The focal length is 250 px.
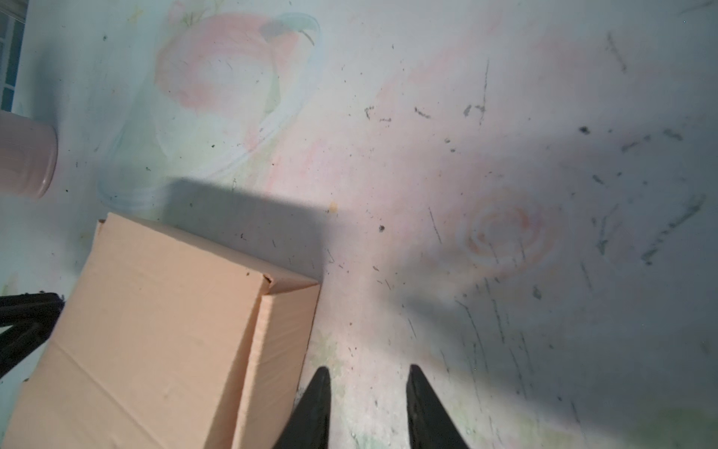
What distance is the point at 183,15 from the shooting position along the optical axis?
0.227 m

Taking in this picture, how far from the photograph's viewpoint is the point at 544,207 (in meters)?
0.110

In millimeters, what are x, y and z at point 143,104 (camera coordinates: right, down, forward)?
(-212, -116, 241)

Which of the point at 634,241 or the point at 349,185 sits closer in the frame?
the point at 634,241

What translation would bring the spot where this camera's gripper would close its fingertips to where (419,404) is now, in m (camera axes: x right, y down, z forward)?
(0.017, -0.004, -0.020)

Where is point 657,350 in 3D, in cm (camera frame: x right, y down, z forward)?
(10.7, 3.9, 9.2)

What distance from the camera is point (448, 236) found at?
0.406 feet

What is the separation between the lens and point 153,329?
0.416 ft

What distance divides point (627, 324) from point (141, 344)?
217 millimetres

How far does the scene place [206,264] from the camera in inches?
4.88

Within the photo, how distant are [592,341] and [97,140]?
43.4 cm

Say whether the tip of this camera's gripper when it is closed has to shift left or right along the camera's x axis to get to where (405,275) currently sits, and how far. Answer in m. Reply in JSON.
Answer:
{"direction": "right", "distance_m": 0.022}

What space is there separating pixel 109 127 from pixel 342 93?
0.277 metres

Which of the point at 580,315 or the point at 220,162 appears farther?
the point at 220,162

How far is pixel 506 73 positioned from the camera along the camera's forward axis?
120mm

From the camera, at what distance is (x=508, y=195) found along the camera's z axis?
115 mm

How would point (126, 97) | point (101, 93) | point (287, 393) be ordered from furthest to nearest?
1. point (101, 93)
2. point (126, 97)
3. point (287, 393)

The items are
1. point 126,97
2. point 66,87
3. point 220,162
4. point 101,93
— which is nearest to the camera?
point 220,162

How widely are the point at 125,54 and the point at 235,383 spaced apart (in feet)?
1.113

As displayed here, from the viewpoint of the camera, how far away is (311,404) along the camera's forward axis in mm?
75

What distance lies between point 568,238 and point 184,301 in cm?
17.7

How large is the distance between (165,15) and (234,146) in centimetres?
16.8

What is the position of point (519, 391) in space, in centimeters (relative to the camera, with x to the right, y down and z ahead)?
(6.5, 6.2, 10.7)

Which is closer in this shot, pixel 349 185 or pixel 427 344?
pixel 427 344

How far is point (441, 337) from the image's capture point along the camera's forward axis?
0.396ft

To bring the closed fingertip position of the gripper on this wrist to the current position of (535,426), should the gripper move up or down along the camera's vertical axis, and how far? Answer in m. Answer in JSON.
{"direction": "down", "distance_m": 0.023}

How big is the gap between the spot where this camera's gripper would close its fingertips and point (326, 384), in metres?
0.015
